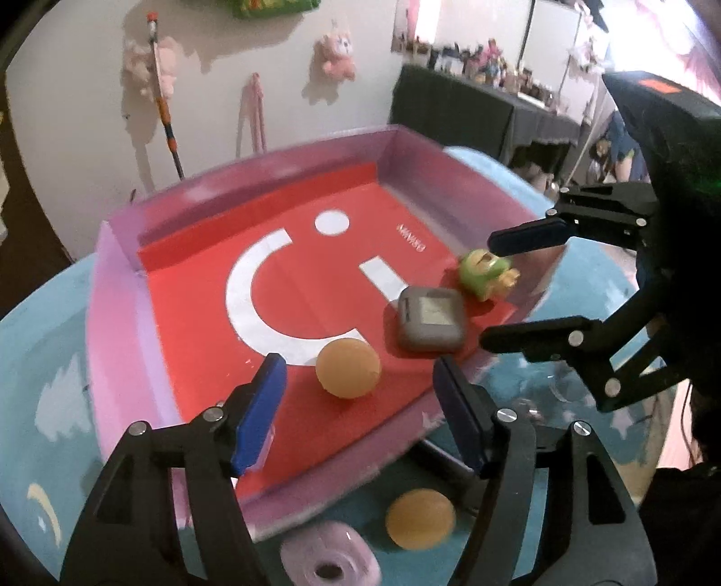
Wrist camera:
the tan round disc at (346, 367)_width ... 1.5in
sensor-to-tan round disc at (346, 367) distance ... 6.1in
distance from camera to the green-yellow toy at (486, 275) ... 7.6in
